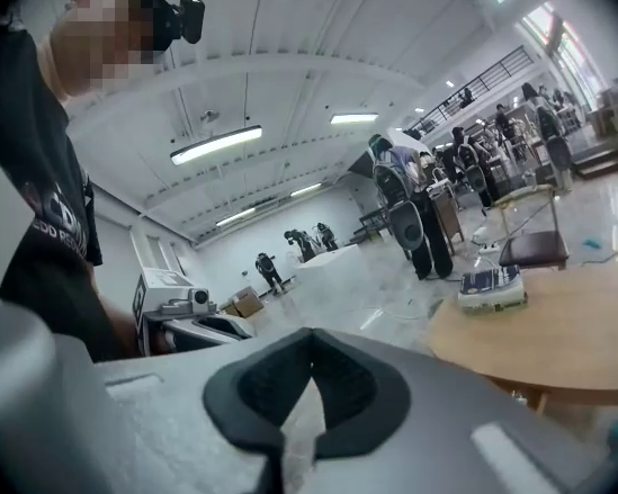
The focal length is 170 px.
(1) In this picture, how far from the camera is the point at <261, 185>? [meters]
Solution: 4.342 m.
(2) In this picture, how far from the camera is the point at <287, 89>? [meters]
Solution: 1.767 m.
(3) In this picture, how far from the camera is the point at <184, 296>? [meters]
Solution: 0.191 m.
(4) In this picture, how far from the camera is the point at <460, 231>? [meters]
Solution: 1.867 m.
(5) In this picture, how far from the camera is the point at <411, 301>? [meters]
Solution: 1.504 m.
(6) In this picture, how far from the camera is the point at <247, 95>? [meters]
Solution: 1.584 m.
